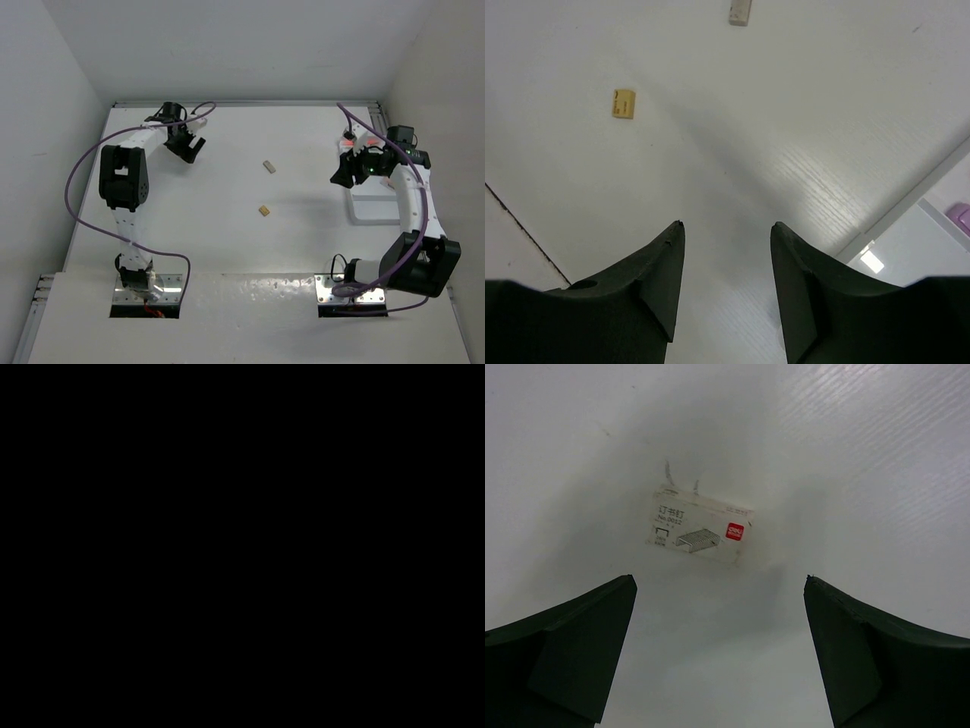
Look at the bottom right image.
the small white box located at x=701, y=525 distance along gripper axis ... 2.7 cm
